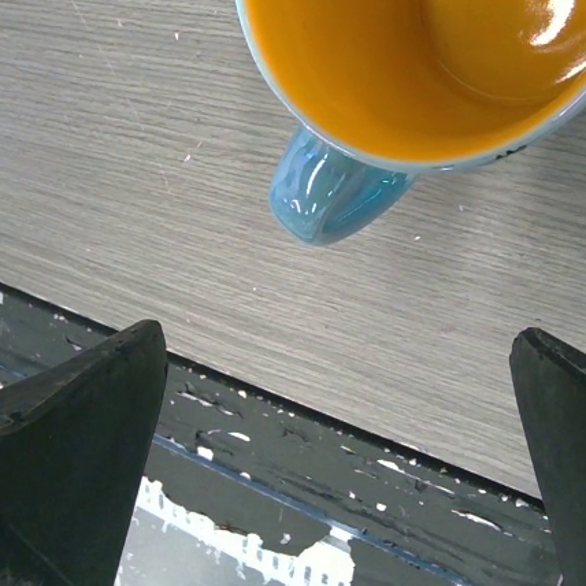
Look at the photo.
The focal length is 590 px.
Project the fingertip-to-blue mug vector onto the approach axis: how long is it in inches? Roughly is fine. approx. 5 in
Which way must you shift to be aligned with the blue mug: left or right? right
